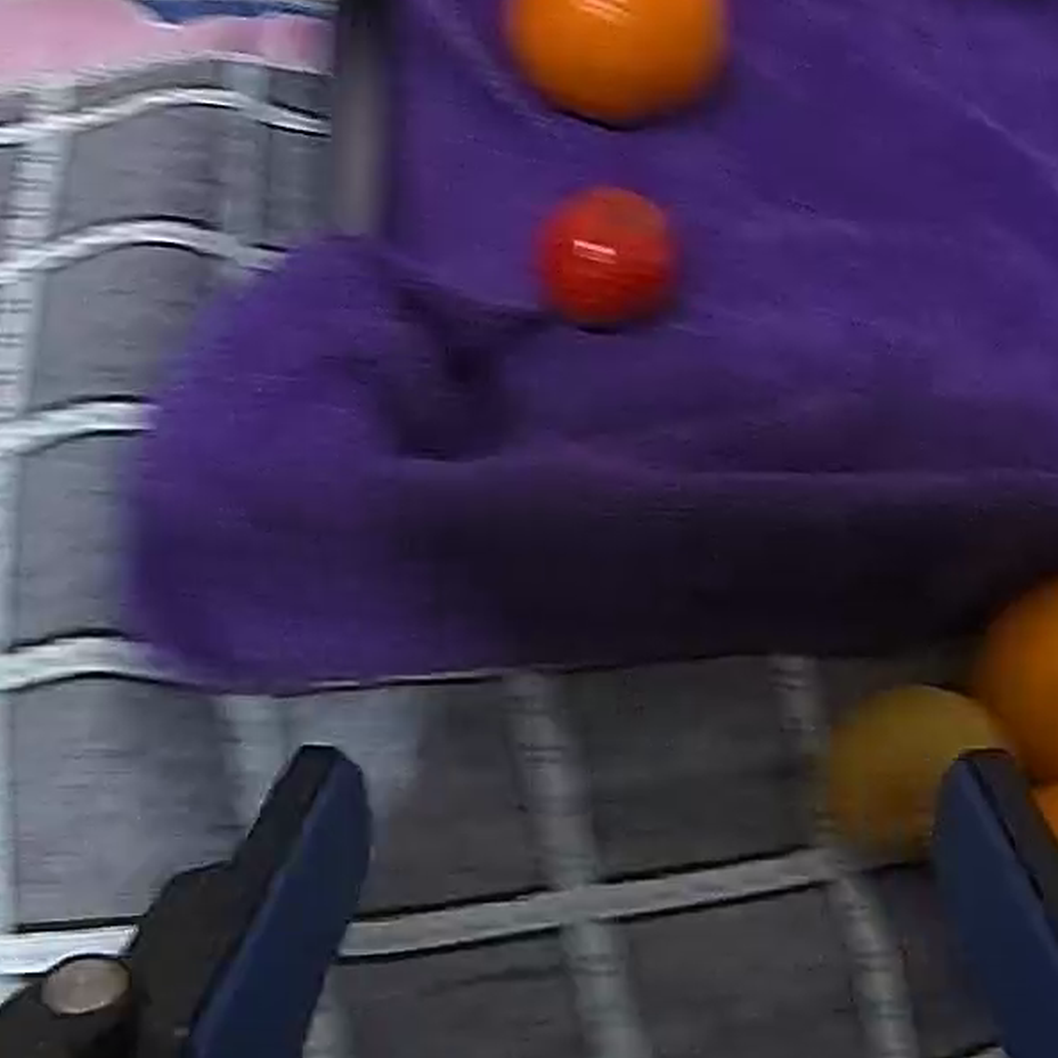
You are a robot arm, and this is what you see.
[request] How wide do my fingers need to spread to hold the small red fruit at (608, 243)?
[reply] 2.3 cm
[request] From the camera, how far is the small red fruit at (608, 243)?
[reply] 17.9 cm
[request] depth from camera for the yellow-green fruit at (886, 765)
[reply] 14.9 cm
